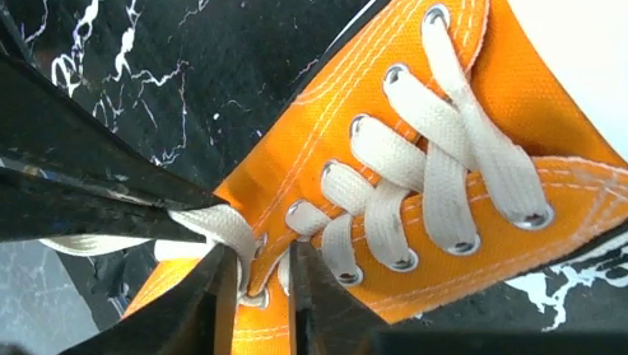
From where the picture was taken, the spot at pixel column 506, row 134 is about 119 millimetres away.
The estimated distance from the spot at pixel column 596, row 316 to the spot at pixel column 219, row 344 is 116 millimetres.
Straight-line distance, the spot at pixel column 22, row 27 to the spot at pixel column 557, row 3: 342 millimetres.
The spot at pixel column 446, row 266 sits 135 millimetres from the camera.
